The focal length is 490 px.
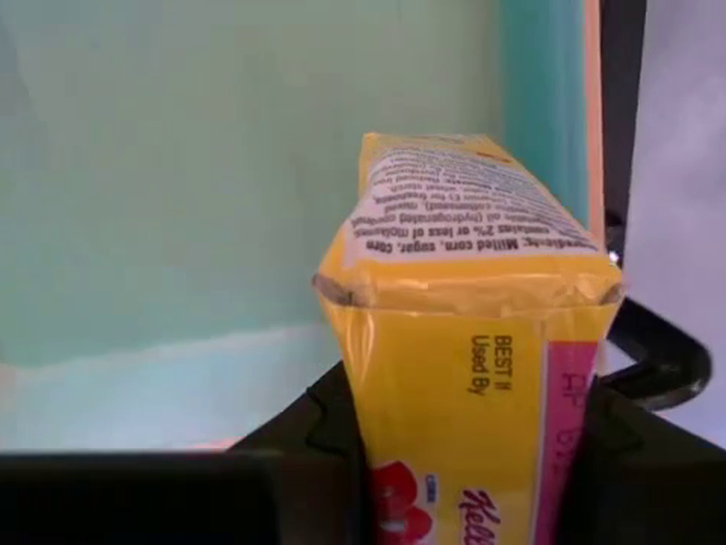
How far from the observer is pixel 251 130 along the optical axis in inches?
8.10

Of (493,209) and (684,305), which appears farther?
(684,305)

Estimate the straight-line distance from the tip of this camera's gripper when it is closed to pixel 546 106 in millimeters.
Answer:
118

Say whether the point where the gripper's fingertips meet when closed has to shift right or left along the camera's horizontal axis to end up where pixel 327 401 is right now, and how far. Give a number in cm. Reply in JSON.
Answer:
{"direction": "left", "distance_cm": 2.4}

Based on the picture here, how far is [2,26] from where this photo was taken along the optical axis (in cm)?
19.1

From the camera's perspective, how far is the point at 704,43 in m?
0.992

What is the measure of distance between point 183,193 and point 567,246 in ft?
0.598

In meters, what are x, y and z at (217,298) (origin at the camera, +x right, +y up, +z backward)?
(-0.065, -0.012, -0.227)

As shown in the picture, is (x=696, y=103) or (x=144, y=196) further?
(x=696, y=103)

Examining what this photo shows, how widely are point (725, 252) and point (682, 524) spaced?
1.399 m

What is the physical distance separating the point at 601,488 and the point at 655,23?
1221 millimetres

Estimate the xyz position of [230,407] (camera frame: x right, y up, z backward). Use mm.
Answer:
(-63, -66, -243)

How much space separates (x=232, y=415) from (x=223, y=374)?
0.074ft

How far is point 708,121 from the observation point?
41.01 inches

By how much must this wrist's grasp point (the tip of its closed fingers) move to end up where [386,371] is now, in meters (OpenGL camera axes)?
(-0.016, 0.005, 0.046)

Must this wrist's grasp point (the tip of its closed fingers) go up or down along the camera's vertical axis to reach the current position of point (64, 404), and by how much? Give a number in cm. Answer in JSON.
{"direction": "down", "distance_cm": 4.4}

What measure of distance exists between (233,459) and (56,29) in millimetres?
215

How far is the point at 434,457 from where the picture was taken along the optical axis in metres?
0.065

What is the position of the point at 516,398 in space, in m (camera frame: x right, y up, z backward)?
(0.020, -0.016, -0.062)

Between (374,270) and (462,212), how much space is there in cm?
1.9

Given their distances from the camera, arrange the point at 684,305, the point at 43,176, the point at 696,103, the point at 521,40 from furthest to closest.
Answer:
the point at 684,305, the point at 696,103, the point at 43,176, the point at 521,40

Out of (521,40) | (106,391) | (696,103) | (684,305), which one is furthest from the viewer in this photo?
(684,305)

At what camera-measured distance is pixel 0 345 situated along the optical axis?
229 millimetres

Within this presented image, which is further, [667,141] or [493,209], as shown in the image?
[667,141]

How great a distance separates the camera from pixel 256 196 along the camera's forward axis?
21.4 cm

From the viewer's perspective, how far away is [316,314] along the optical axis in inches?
9.10

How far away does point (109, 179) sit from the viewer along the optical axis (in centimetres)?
20.9
